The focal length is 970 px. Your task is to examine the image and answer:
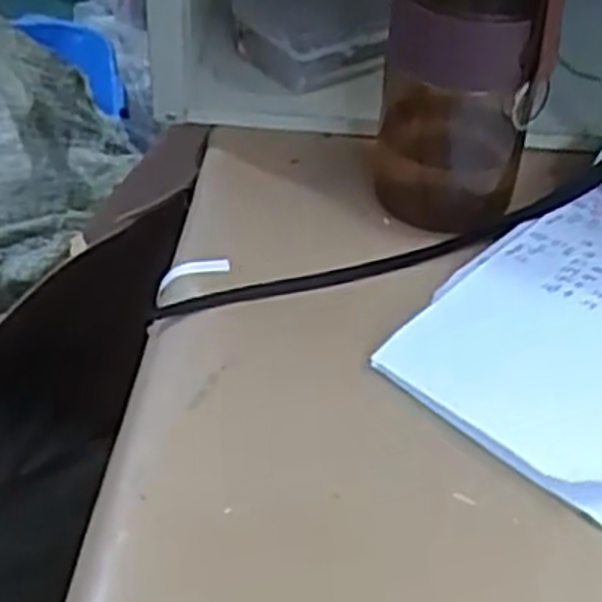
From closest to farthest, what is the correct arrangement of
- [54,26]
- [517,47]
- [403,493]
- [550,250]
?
[403,493], [517,47], [550,250], [54,26]

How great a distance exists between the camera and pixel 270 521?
0.376 m

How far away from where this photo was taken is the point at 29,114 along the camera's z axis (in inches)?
38.50

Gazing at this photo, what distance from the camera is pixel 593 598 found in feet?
1.143

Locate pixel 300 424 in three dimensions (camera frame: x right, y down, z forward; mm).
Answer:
(0, 52, 409)

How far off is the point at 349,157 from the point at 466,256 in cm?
10.1

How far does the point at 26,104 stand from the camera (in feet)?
3.210

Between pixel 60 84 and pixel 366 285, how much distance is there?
2.057 ft

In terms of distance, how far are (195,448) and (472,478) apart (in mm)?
113

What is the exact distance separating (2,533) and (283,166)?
0.549 meters

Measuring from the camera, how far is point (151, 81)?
1648mm

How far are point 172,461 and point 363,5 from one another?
1.376 ft

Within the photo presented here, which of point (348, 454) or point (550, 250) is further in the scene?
point (550, 250)

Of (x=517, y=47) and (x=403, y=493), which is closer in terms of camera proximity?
(x=403, y=493)

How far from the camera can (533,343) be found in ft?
1.419

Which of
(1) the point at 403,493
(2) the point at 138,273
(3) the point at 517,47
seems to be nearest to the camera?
(1) the point at 403,493

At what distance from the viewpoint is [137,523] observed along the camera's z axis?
370mm

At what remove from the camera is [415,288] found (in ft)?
1.545

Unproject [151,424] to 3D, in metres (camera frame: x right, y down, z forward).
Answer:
(-0.060, 0.050, 0.399)

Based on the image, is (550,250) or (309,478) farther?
(550,250)

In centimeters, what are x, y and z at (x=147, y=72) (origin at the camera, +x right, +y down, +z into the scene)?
(-25.1, -37.7, 163.4)

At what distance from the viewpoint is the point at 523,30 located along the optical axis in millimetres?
417

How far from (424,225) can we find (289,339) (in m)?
0.109
